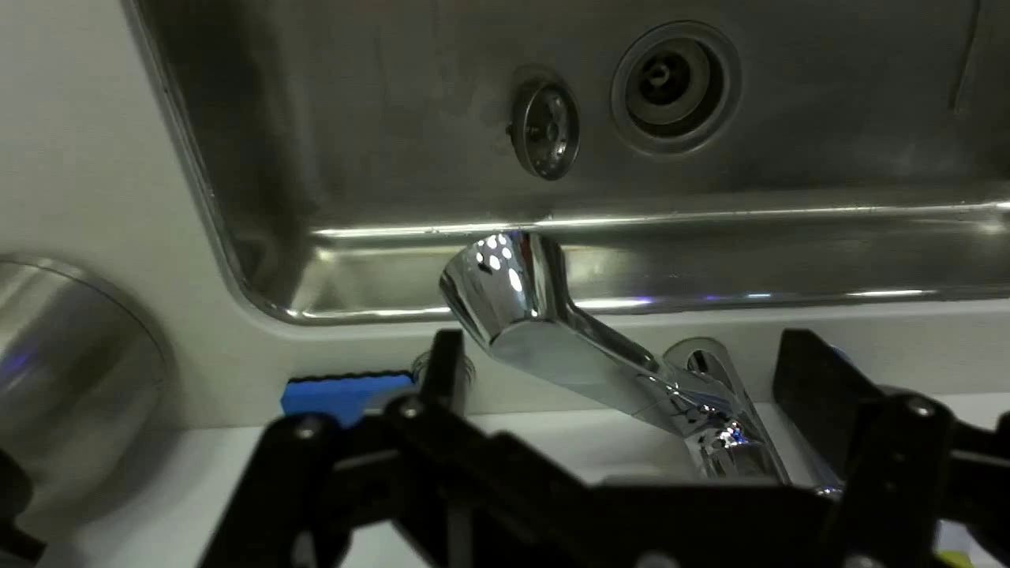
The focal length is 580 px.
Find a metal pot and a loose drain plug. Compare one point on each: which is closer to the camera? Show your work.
Metal pot: at (72, 370), depth ≈ 40.8 cm
Loose drain plug: at (546, 129), depth ≈ 50.2 cm
Comparison: 40.8 < 50.2
Closer: metal pot
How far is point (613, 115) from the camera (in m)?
0.515
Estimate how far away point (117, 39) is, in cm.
34.8
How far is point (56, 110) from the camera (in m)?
0.369
